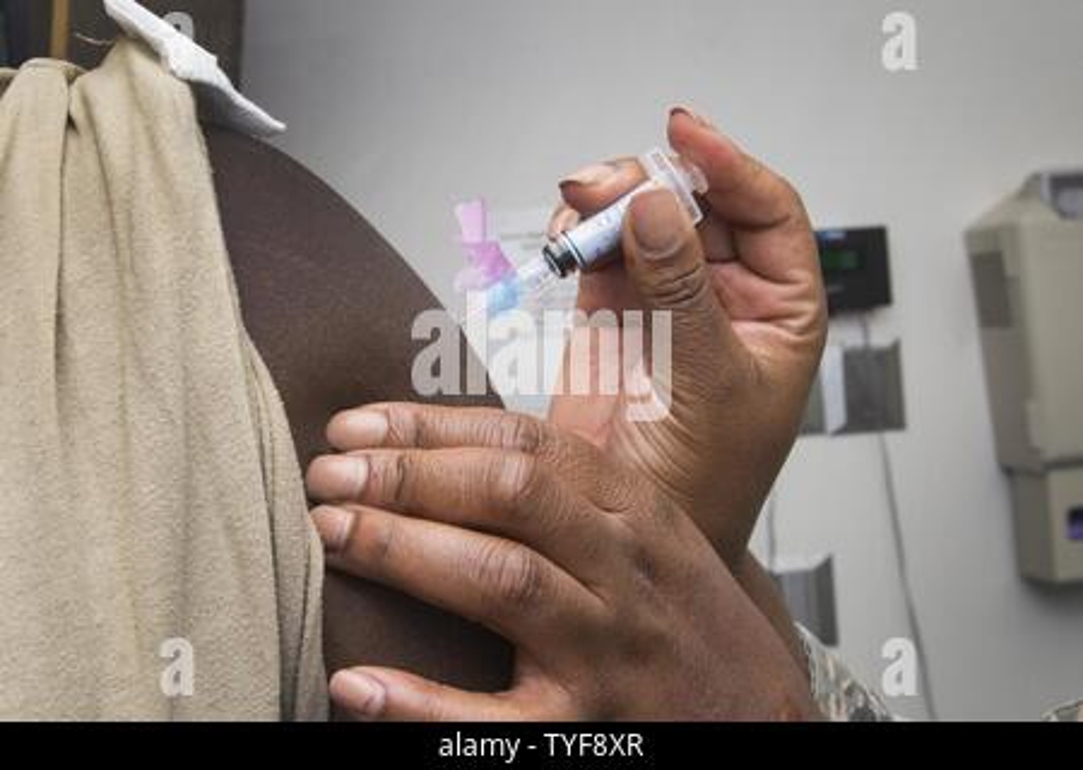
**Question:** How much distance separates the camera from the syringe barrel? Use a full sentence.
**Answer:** The syringe barrel is at a depth of 47.6 centimetres.

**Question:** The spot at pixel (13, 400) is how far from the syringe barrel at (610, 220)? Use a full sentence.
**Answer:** distance from the syringe barrel at (610, 220) to the spot at pixel (13, 400) is roughly 20.4 centimetres

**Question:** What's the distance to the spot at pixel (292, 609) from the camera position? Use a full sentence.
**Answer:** The spot at pixel (292, 609) sits 37.0 centimetres from the camera.

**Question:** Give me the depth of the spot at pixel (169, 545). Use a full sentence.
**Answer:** By my estimate, the spot at pixel (169, 545) is 35.2 centimetres from the camera.

